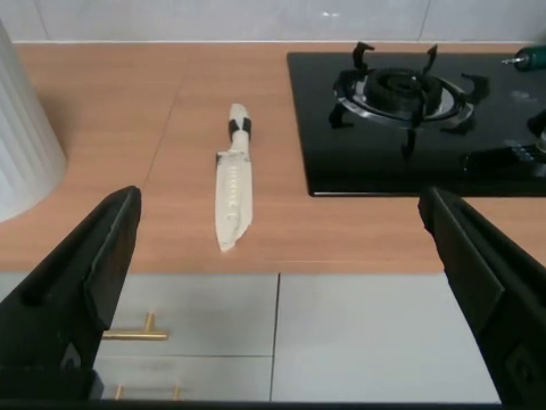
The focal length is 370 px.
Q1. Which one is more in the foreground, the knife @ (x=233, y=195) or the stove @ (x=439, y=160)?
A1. The knife

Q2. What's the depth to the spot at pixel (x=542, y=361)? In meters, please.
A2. 0.074 metres

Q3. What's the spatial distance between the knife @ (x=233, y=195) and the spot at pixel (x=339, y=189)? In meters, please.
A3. 0.126 metres

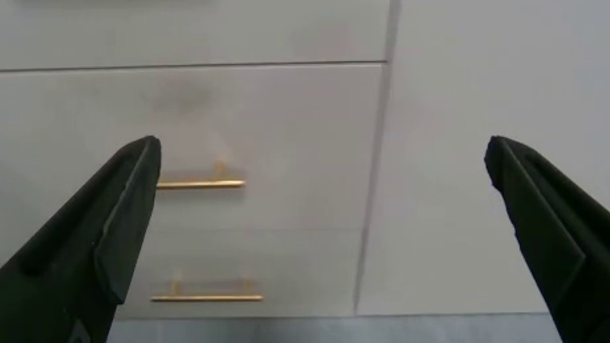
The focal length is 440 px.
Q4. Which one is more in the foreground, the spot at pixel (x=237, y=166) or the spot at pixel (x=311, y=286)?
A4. The spot at pixel (x=237, y=166)

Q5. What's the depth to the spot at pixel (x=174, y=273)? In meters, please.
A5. 0.624 metres

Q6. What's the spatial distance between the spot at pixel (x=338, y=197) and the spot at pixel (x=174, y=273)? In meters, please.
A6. 0.274 metres

